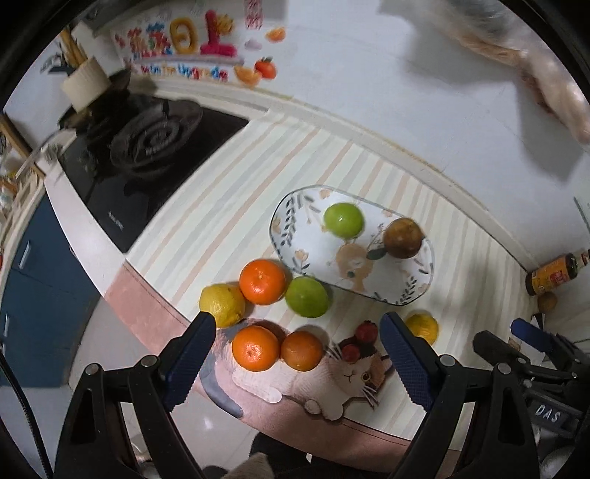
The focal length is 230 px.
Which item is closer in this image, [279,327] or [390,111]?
[279,327]

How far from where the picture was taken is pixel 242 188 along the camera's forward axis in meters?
0.393

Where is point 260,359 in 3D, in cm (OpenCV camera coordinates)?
(-4.5, 13.4, 25.4)

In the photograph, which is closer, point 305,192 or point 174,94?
point 305,192

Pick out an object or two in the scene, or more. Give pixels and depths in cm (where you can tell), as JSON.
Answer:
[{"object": "green apple", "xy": [344, 219], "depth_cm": 31.8}, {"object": "patterned oval plate", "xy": [317, 254], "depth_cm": 34.8}, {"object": "yellow lemon", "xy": [222, 304], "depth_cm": 26.5}, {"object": "black gas stove", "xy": [148, 147], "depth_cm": 39.9}, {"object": "brown-red apple", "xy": [403, 238], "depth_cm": 30.8}, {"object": "sauce bottle", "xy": [553, 275]}]

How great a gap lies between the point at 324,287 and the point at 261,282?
0.101 metres

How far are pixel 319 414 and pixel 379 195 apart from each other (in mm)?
391

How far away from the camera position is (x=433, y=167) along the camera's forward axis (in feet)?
1.282

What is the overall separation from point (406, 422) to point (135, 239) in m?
0.573

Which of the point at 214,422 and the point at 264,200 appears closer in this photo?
the point at 264,200

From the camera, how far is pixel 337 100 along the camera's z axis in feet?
1.266

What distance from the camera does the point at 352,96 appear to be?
36.1 cm

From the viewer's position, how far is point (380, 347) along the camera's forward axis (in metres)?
0.308

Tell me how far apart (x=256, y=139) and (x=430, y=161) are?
0.370 m

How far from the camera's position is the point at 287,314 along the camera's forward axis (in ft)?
1.051

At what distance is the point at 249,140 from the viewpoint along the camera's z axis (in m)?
0.436

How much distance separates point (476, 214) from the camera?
0.390 metres

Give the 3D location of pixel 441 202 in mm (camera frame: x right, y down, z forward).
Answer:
(313, -104, 413)
